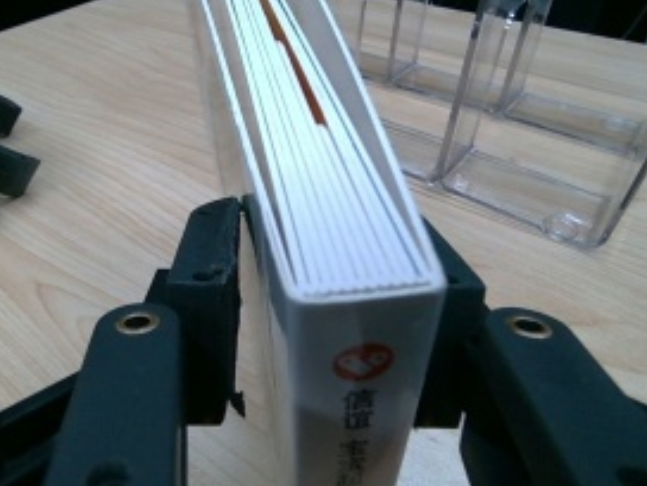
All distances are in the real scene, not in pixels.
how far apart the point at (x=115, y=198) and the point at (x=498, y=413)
Estimated: 24.2 cm.

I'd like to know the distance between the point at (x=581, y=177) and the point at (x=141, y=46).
They're about 35.1 cm apart.

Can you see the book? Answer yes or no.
yes

